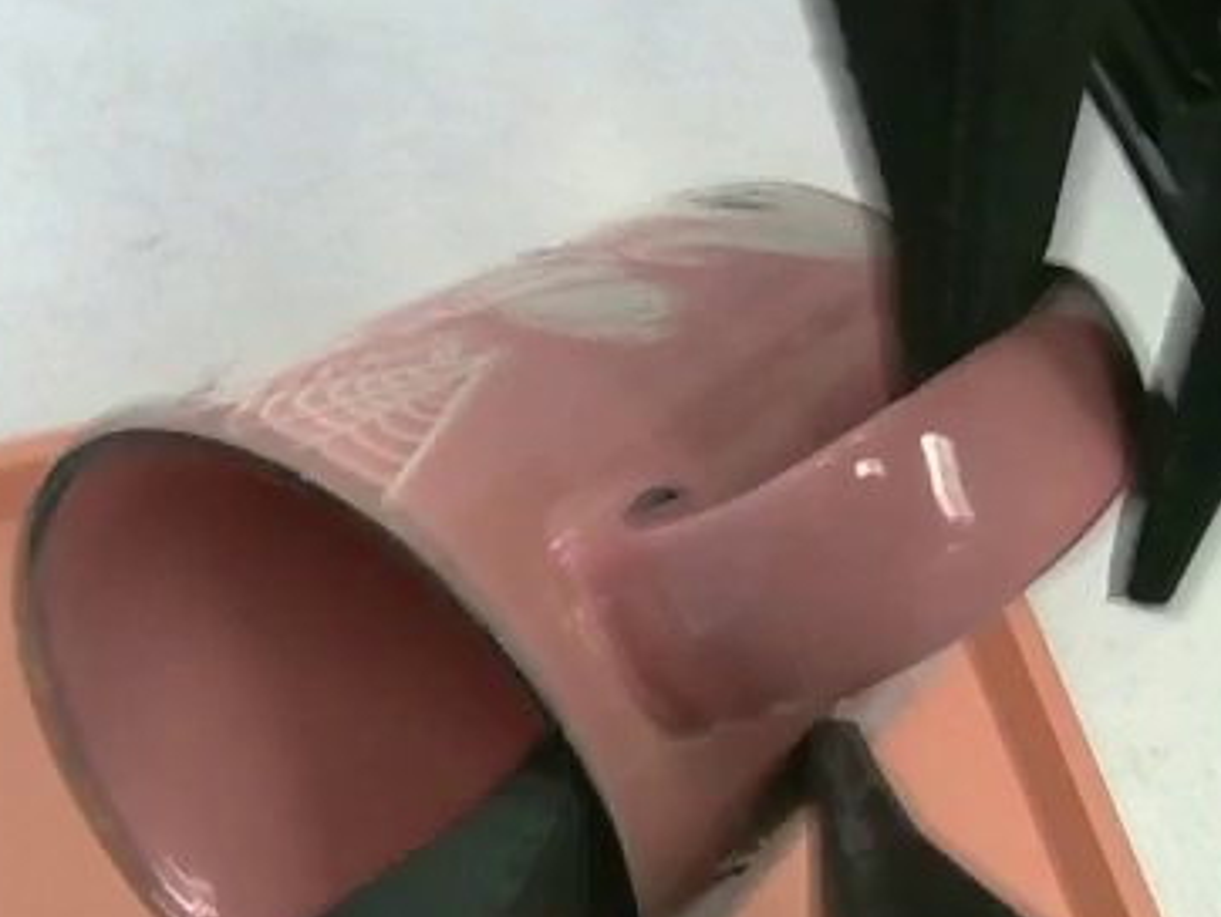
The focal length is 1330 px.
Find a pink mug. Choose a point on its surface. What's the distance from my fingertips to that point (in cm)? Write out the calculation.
Where the fingertips would meet: at (707, 748), depth ≈ 14.9 cm
Pink mug: at (612, 497), depth ≈ 12.2 cm
Forward = object depth - fingertip depth = 12.2 - 14.9 = -2.7 cm
Right of the fingertips ≈ -0.8 cm
Down from the fingertips ≈ -2.6 cm
Total distance = √(forward² + right² + down²) = √((-2.7)² + (-0.8)² + (-2.6)²) = 3.8 cm
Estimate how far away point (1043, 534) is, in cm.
10.4
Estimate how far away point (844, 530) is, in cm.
10.2
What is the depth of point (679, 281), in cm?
14.8
